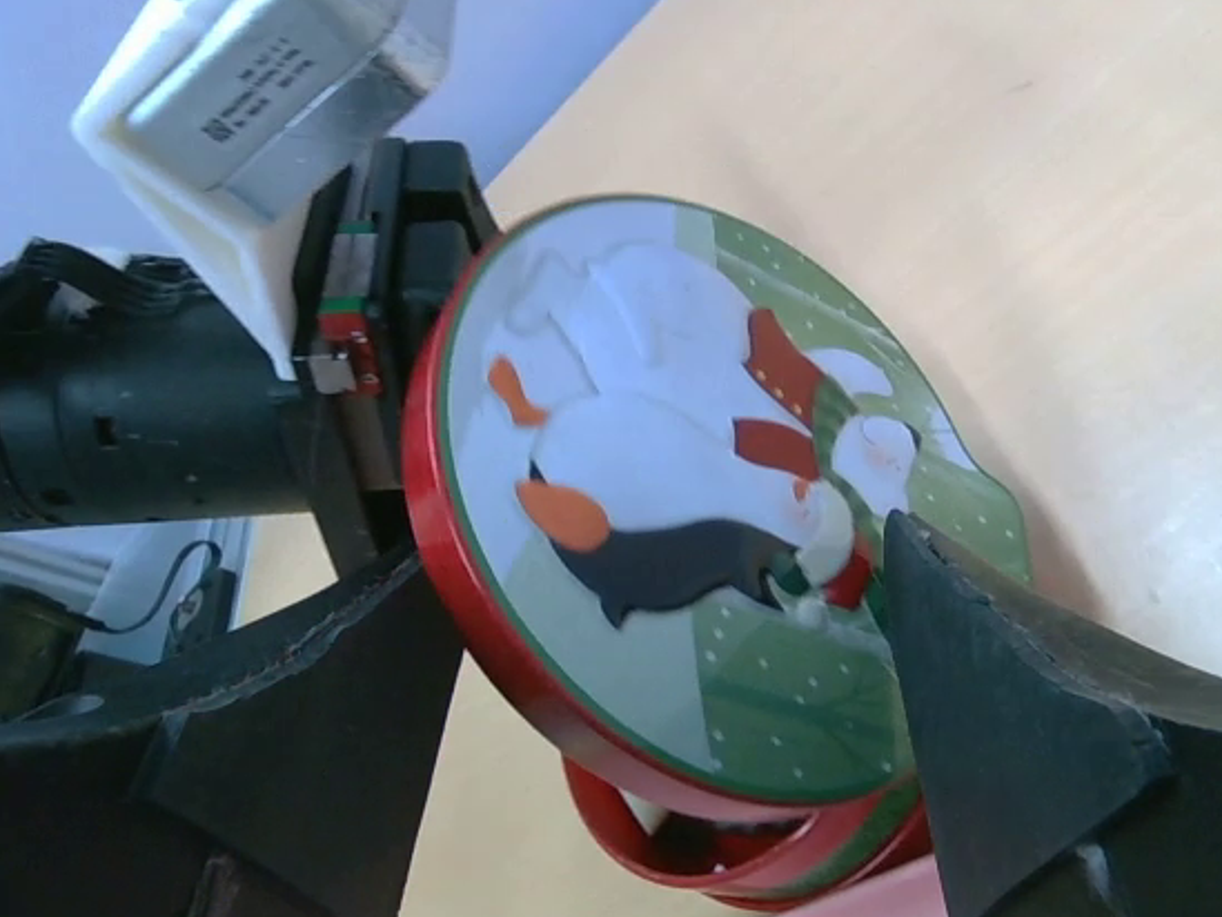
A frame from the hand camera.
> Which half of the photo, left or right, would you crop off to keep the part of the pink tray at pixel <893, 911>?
left
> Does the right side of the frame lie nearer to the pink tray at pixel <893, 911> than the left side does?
yes
